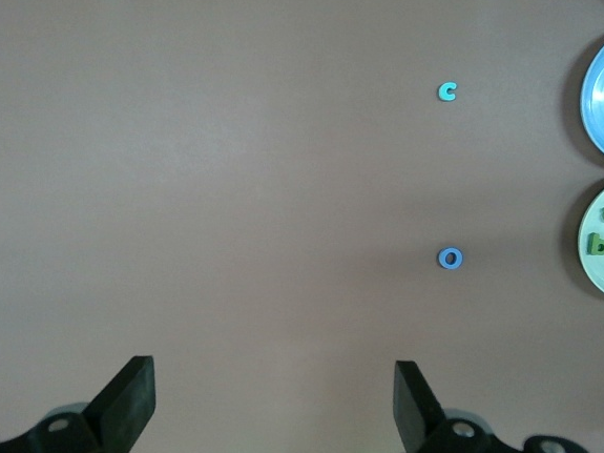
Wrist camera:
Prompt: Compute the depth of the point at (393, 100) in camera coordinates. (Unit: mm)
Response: 584 millimeters

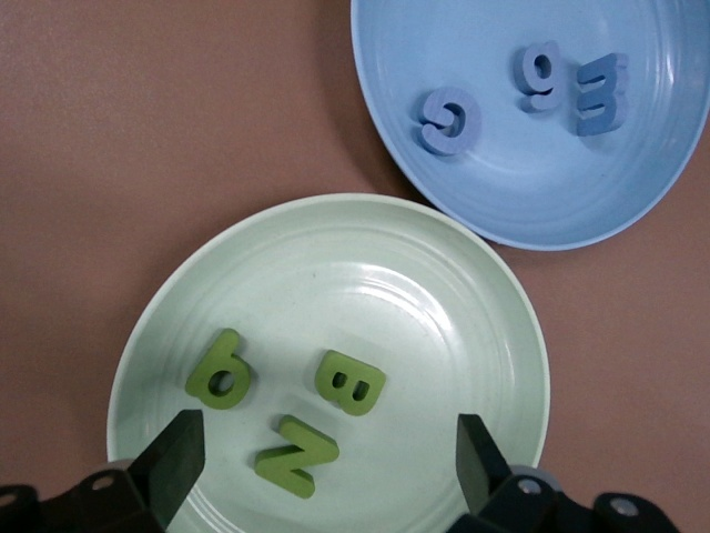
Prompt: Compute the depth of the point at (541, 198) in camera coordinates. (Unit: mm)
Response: 227 millimeters

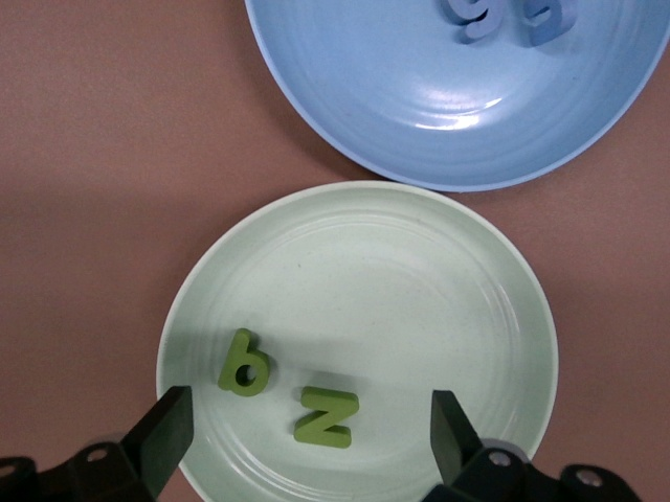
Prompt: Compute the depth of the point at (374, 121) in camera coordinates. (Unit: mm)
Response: 200 millimeters

